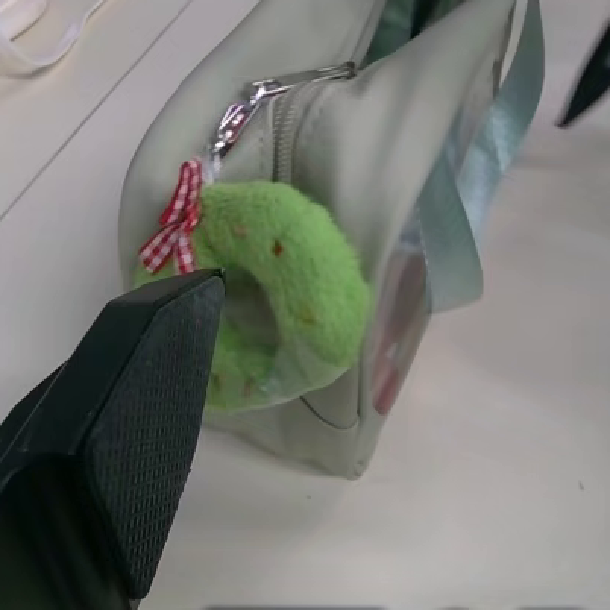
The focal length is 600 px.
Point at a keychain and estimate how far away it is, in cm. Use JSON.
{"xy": [275, 286], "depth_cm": 12.8}
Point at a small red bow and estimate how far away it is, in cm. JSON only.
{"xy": [170, 214], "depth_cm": 13.6}
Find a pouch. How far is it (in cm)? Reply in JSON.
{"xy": [389, 126], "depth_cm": 14.9}
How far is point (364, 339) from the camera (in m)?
0.14
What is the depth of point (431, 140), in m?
0.15
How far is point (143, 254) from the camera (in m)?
0.14
